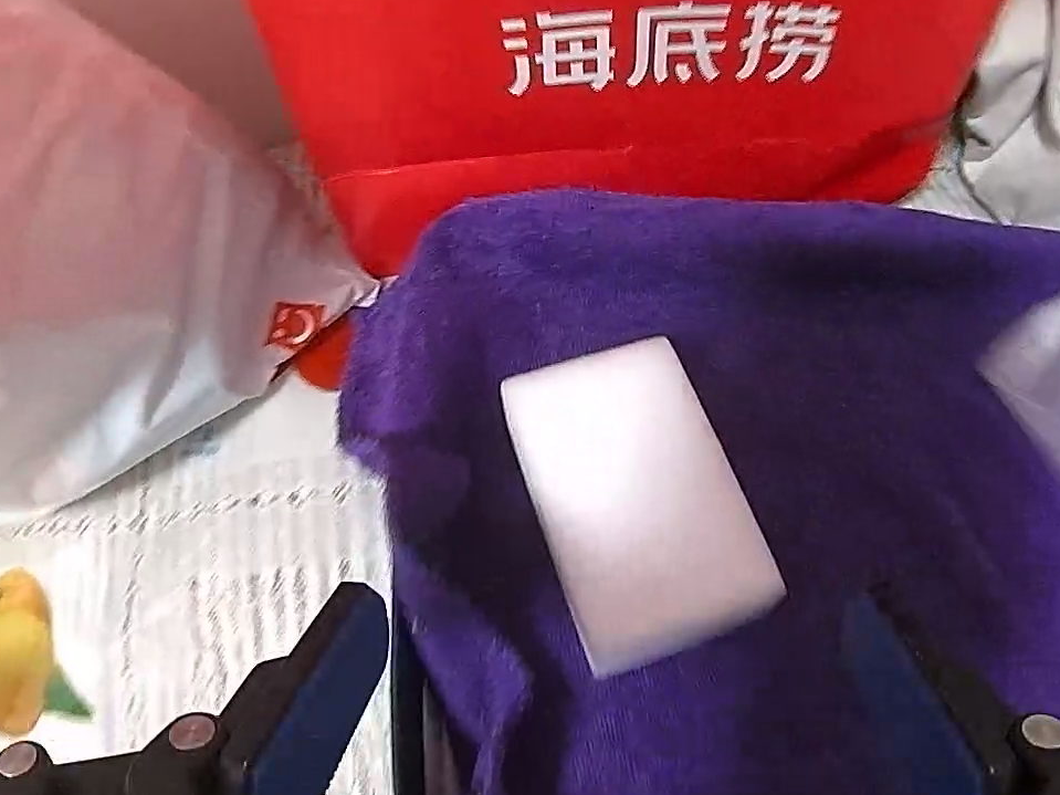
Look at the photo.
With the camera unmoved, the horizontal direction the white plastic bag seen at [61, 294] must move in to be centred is right.
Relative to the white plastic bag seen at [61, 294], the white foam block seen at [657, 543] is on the right in the image.
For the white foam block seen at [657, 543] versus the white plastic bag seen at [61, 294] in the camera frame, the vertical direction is down.
